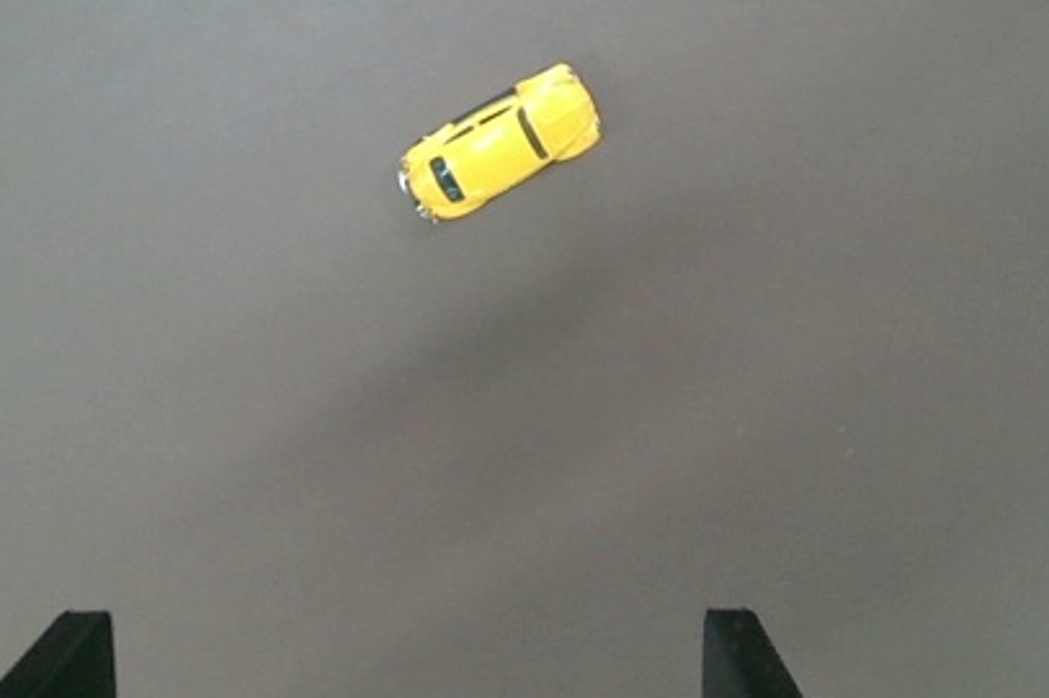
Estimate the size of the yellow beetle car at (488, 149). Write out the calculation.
True size: about 11.1 cm
Edges: (405, 194), (589, 97)
Size in the image = sqrt((589 - 405)^2 + (194 - 97)^2) = 208 px
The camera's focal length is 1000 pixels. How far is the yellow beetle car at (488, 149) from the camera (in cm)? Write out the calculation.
Depth = focal length * true size / size in the image = 1000 * 11.1 / 208 = 53.4 cm
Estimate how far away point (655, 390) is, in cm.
57.8
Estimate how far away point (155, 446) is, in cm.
56.7
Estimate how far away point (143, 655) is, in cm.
59.2
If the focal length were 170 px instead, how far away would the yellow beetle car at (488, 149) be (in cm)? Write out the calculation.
Depth = focal length * true size / size in the image = 170 * 11.1 / 208 = 9.1 cm
